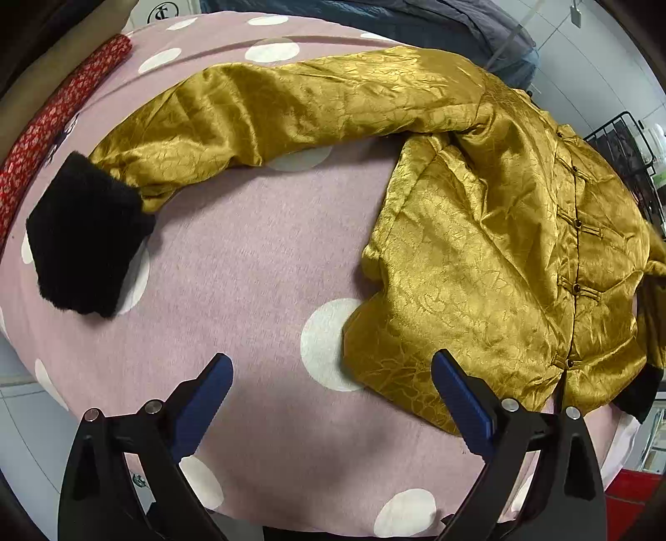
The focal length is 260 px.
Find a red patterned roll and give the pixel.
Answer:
[54, 125]

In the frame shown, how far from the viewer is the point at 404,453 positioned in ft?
0.599

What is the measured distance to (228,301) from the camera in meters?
0.186

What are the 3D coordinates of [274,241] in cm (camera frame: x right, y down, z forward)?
(-4.6, -3.0, 19.9)

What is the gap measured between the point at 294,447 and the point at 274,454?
1.8 cm

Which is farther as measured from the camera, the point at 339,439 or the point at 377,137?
the point at 377,137

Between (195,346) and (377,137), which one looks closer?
(195,346)

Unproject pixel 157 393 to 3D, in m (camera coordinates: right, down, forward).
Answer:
(-0.145, 0.094, 0.159)

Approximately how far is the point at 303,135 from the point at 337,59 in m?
0.094

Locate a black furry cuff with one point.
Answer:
(83,233)

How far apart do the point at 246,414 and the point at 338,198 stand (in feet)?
0.633

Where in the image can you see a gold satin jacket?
(478,257)

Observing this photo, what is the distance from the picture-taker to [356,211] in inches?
8.35

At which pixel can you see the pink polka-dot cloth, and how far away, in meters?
(250,270), 0.193 meters

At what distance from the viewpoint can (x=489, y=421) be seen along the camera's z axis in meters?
0.061

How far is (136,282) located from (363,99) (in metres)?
0.242

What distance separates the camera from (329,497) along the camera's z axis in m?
0.164

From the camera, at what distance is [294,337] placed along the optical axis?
18.9cm

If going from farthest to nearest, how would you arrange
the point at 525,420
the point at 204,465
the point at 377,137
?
the point at 377,137 > the point at 204,465 > the point at 525,420

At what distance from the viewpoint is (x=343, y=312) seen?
0.196 metres

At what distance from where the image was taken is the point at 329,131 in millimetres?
174
